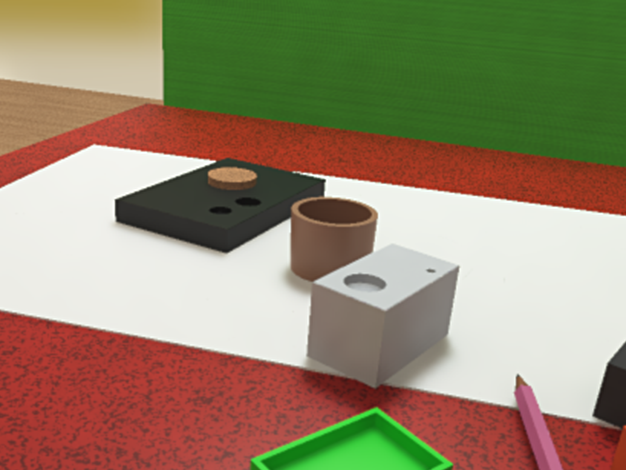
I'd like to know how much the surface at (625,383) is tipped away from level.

90 degrees

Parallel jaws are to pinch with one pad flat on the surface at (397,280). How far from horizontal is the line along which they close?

90 degrees

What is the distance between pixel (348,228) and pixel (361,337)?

11.9 cm

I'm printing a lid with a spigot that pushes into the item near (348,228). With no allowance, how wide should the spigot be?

5.2 cm

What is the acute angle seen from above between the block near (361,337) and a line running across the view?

52 degrees

